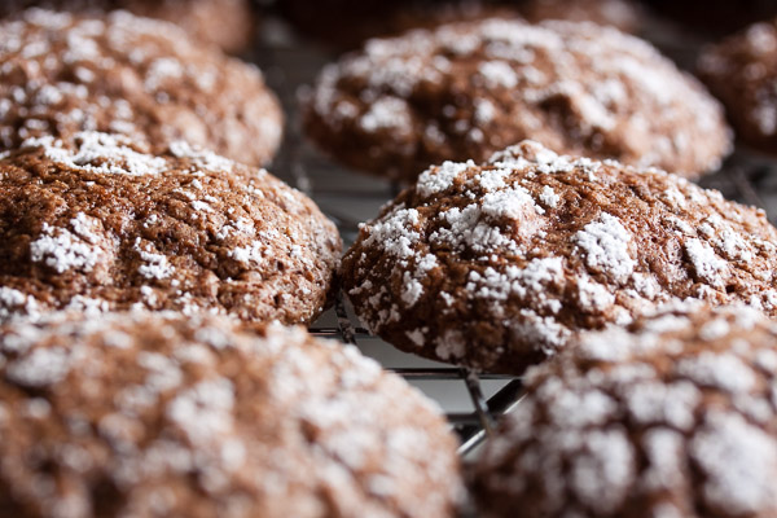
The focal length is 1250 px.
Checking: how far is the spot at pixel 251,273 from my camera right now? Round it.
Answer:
15 centimetres.
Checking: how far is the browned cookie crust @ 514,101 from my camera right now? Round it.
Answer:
19 centimetres.
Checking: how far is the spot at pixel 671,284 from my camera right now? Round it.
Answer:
15 centimetres.
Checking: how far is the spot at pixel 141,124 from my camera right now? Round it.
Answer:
18 centimetres.
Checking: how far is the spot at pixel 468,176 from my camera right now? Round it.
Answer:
16 centimetres.
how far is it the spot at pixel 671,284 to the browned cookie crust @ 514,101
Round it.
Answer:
5 centimetres.
